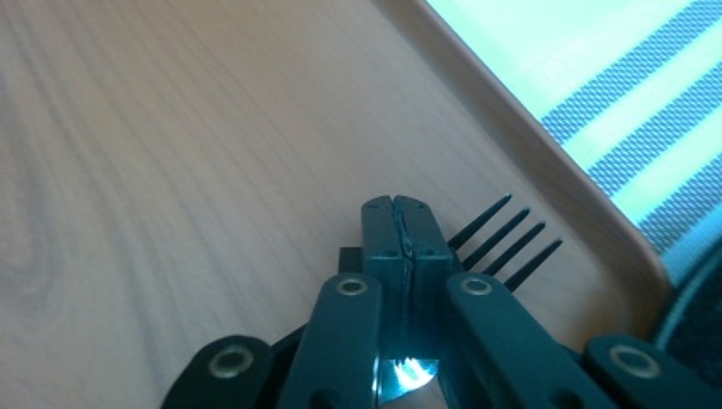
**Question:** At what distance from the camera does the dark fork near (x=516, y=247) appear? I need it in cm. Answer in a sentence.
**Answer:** The dark fork near (x=516, y=247) sits 11.3 cm from the camera.

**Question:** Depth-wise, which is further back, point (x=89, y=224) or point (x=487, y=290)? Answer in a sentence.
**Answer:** Out of point (x=89, y=224) and point (x=487, y=290), the one further from the camera is point (x=89, y=224).

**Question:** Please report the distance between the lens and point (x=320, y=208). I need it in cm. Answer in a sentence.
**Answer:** The photo places point (x=320, y=208) at a depth of 11.6 cm.

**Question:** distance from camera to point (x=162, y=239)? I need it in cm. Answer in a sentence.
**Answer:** Point (x=162, y=239) sits 11.3 cm from the camera.

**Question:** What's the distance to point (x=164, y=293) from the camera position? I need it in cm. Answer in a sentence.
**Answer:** The scene depth at point (x=164, y=293) is 10.9 cm.

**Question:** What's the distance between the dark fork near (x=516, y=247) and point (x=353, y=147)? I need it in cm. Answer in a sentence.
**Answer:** The segment joining the dark fork near (x=516, y=247) and point (x=353, y=147) has a length of 6.0 cm.

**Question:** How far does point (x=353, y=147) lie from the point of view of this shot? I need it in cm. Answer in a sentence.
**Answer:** The distance between the lens and point (x=353, y=147) is 12.1 cm.

